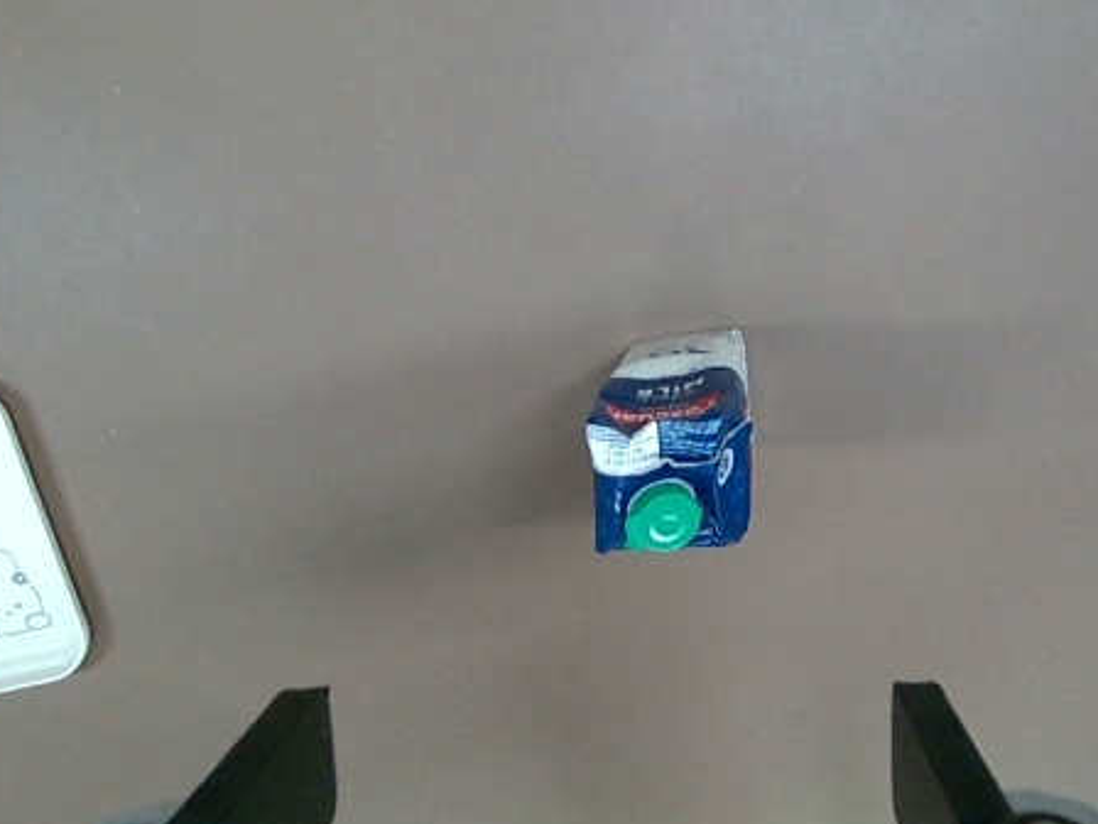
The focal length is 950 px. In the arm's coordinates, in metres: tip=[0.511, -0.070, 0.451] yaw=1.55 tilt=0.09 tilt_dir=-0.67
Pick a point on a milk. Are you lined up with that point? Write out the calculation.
Milk: pixel (670, 445)
Spot straight below the gripper: (687, 317)
Error right in the picture ~ -0.002 m
Error up in the picture ~ -0.028 m
Picture right, in the arm's axes = (cos(yaw), sin(yaw)) = (cos(1.55), sin(1.55)) = (0.021, 1.000)
Picture up, in the arm's axes = (-sin(yaw), cos(yaw)) = (-1.000, 0.021)
Move = error right * picture right + error up * picture up = -0.002 * (0.021, 1.000) + (-0.028) * (-1.000, 0.021) = (0.028, -0.003) m
New position = tip + move = (0.511, -0.070) + (0.028, -0.003) = (0.539, -0.073) m
Length of the move = sqrt(0.028**2 + (-0.003)**2) = 0.028 m
Lined up (within 0.02 m)? 0.028 >= 0.02, so no
